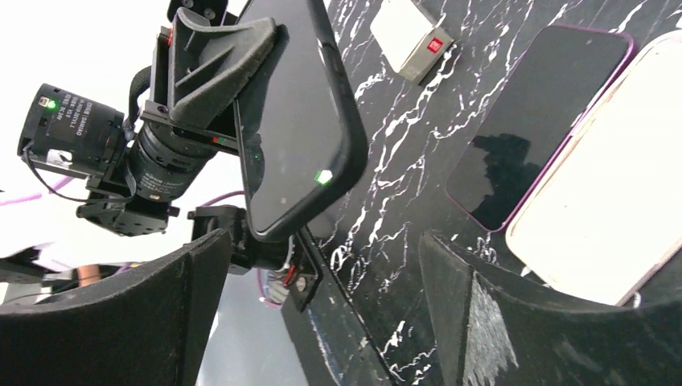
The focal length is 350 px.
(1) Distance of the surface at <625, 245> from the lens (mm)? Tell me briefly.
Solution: Close to 188 mm.
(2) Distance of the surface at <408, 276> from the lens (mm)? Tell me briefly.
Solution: Close to 325 mm.
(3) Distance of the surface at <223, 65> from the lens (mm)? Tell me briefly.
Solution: Close to 199 mm.
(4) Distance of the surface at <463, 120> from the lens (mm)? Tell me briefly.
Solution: Close to 309 mm.
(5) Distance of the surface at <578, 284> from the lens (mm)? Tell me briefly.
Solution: Close to 202 mm.
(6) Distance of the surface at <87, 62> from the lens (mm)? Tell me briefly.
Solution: Close to 606 mm.
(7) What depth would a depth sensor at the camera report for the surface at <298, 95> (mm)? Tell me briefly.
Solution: Roughly 150 mm from the viewpoint.
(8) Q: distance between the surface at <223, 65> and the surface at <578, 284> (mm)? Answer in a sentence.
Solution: I'd say 242 mm.
